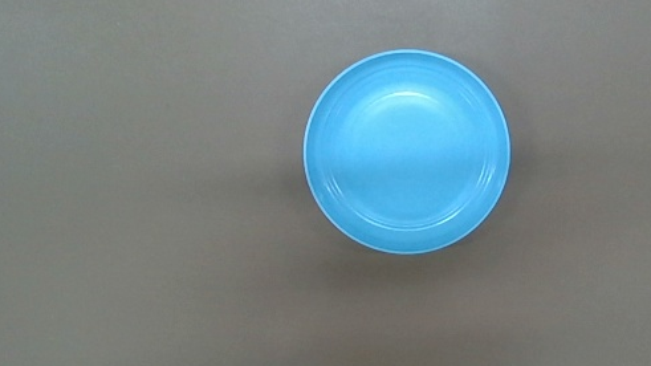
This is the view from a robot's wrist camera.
the blue plate width, estimated - 0.196 m
range to the blue plate - 0.504 m
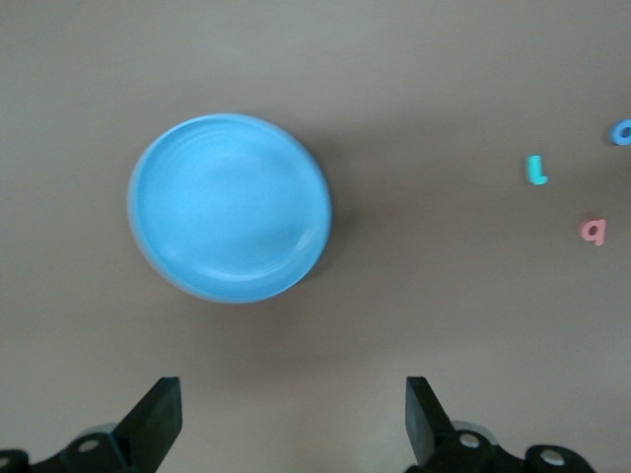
range to the blue plate - 0.397 m
